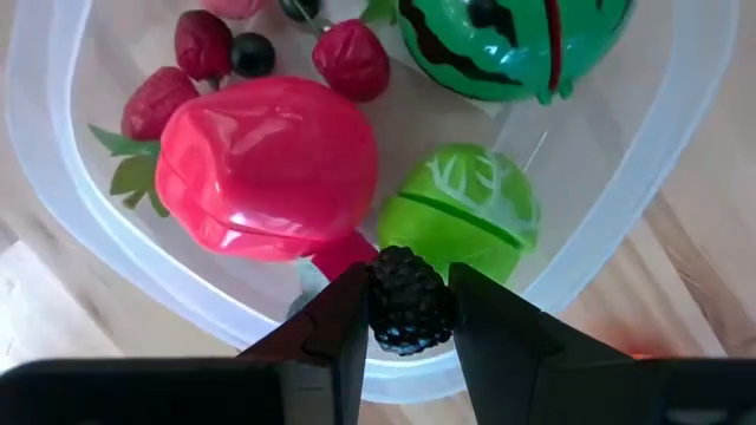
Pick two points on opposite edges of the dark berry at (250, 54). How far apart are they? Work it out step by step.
Real size ≈ 1.4 cm
Endpoints: (230, 54), (274, 54)
Size in the image = 274 − 230 = 44 px
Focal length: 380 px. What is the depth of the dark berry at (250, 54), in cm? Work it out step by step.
Distance from the camera = focal length × real size ÷ size in the image = 380 × 1.4 ÷ 44 = 12.1 cm
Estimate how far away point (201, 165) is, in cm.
9.4
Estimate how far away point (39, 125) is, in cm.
15.8
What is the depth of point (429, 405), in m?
0.174
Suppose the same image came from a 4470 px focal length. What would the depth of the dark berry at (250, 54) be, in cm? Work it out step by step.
Distance from the camera = focal length × real size ÷ size in the image = 4470 × 1.4 ÷ 44 = 142.2 cm
